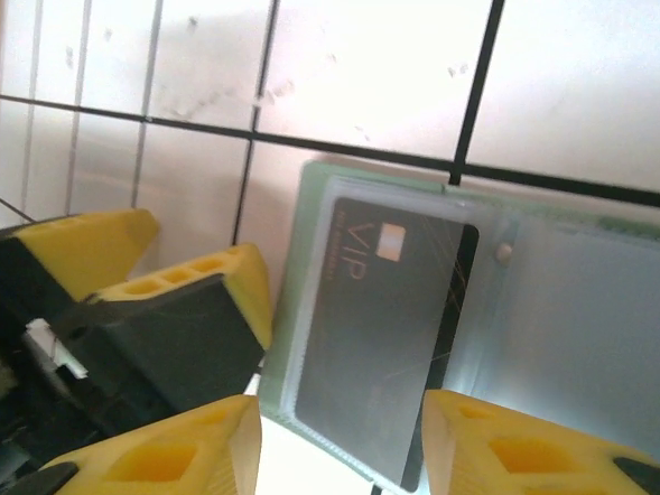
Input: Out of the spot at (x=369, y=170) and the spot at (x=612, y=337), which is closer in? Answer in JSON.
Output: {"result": "spot at (x=612, y=337)"}
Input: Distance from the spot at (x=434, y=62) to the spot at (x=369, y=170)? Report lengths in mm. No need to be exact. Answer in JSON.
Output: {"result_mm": 41}
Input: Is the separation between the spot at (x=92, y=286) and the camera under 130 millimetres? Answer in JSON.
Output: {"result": false}
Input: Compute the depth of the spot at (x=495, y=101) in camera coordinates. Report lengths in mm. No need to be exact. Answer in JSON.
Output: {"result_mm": 131}
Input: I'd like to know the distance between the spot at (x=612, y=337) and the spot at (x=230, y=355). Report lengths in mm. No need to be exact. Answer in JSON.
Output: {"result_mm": 111}
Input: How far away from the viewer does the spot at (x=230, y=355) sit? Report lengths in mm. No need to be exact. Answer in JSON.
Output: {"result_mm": 146}
